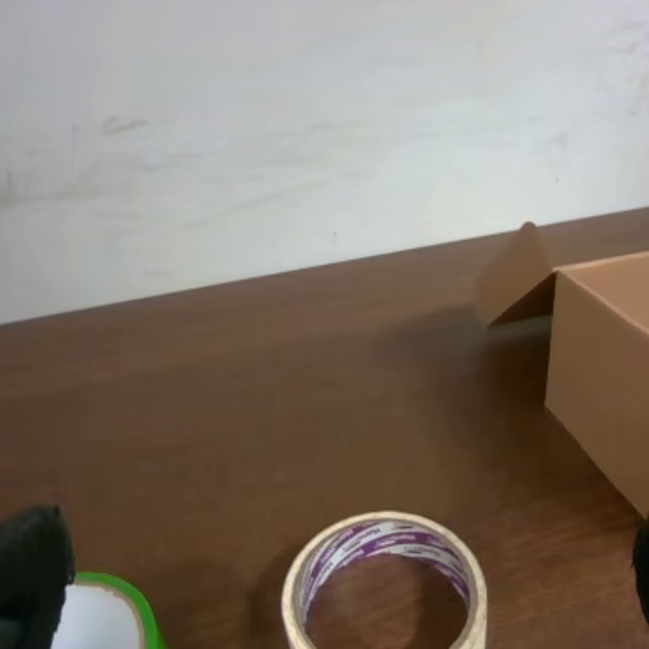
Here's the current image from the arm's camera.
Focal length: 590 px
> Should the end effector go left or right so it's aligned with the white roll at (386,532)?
right
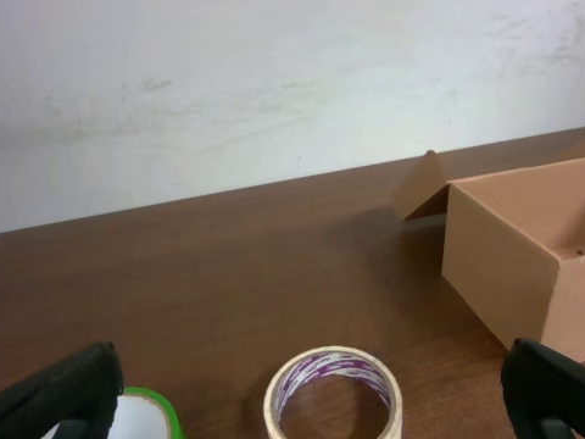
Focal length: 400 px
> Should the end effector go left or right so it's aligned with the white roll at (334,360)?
right
